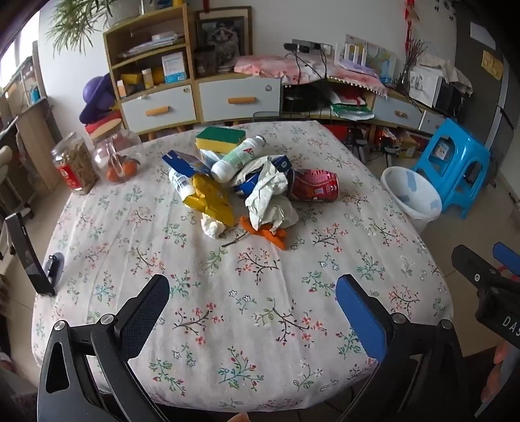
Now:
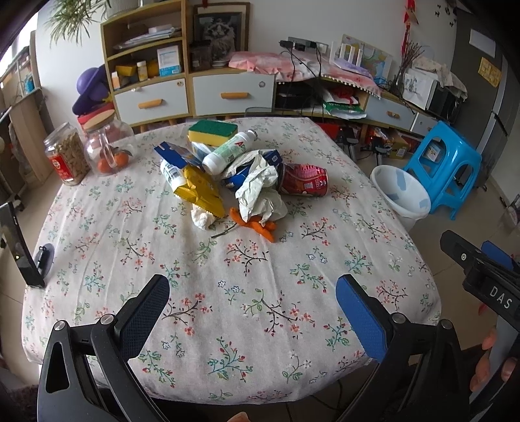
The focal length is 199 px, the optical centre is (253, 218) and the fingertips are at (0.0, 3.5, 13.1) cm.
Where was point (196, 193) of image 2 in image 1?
[205, 202]
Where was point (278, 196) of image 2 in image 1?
[289, 203]
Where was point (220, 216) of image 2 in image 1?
[230, 225]
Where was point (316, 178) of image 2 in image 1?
[326, 183]
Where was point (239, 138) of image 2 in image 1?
[247, 145]
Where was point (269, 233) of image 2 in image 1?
[280, 240]
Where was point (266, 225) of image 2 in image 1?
[277, 232]
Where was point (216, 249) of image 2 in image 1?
[227, 258]
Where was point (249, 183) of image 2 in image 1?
[259, 191]
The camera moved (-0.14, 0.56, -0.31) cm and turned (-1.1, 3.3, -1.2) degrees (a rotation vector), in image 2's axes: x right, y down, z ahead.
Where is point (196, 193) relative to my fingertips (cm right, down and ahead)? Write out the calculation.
In image 1: (205, 202)
Lens distortion: small
With the camera's turn undone = (205, 202) rotated by (1.1, -3.3, 1.2) degrees = (193, 197)
Shift in y = 197 - 193 = 4 px, too small to triangulate
Depth ≈ 25.3 cm
Right of the camera ≈ -7.6 cm
Down from the camera ≈ -3.3 cm
From the fingertips = (right, down, depth) - fingertips = (-7.6, -3.3, 25.3) - (0.0, 3.5, 13.1) = (-7.6, -6.8, 12.2) cm
If I closed now, would that point be between the fingertips? no
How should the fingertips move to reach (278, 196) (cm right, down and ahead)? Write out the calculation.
In image 1: (289, 203)
Lens distortion: small
With the camera's turn undone = (289, 203) rotated by (1.1, -3.3, 1.2) degrees = (278, 200)
Shift in y = 200 - 196 = 4 px, too small to triangulate
Depth ≈ 26.6 cm
Right of the camera = (x - centre x) * depth / focal length = (278 - 253) * 26.6 / 199 = 3.3 cm
Down from the camera = (y - centre y) * depth / focal length = (196 - 218) * 26.6 / 199 = -2.9 cm
From the fingertips = (right, down, depth) - fingertips = (3.3, -2.9, 26.6) - (0.0, 3.5, 13.1) = (3.3, -6.4, 13.5) cm
If I closed now, would that point be between the fingertips? no
